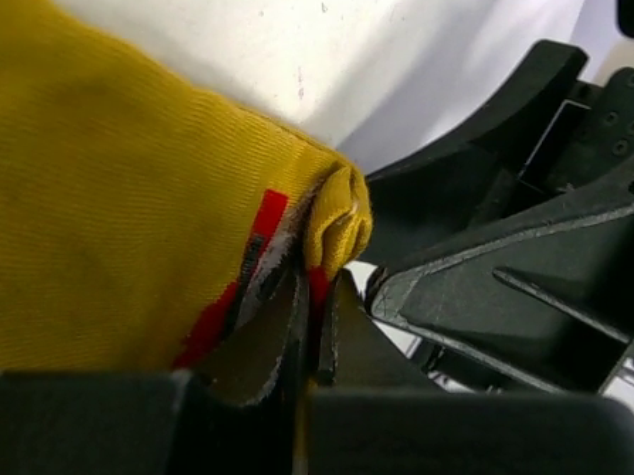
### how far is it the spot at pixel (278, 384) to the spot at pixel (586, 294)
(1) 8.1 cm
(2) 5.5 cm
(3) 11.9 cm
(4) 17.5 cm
(3)

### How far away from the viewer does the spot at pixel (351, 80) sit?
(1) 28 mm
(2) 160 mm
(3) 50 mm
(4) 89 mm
(2)

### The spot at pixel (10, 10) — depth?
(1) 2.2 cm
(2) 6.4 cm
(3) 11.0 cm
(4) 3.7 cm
(2)

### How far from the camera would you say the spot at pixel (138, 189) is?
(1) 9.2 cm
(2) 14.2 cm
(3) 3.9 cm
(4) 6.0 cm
(1)

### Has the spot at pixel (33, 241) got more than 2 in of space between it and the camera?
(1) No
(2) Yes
(2)

